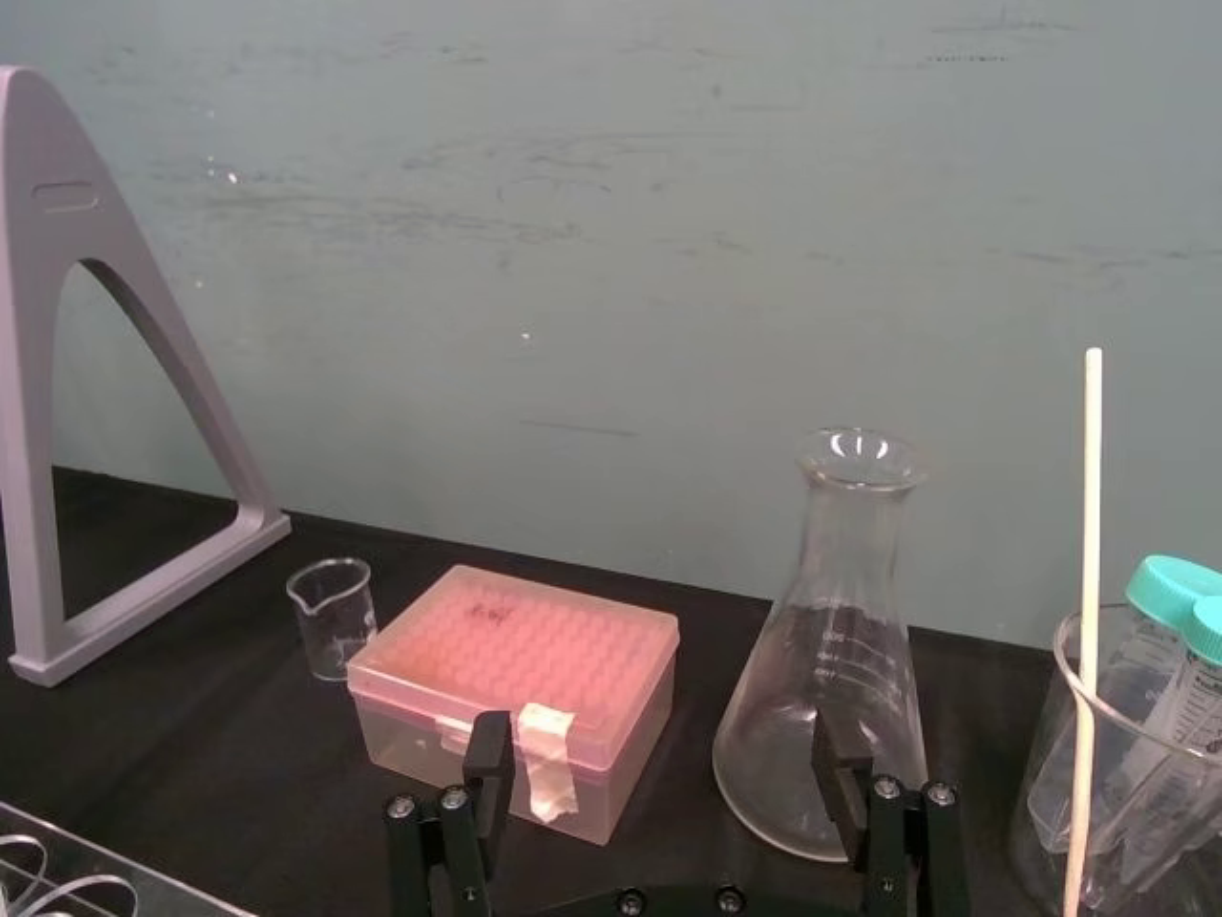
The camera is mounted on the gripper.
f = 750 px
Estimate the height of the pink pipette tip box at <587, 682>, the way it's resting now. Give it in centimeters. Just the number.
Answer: 5.6
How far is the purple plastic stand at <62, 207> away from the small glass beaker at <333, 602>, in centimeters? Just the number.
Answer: 21.7
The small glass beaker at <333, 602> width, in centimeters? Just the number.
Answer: 3.3
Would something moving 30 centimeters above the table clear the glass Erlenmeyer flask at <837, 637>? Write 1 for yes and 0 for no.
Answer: 1
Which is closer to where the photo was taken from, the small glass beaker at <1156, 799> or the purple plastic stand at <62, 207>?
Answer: small glass beaker
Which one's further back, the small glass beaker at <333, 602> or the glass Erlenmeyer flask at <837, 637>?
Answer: small glass beaker
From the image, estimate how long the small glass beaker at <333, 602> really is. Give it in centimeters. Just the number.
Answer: 5.9
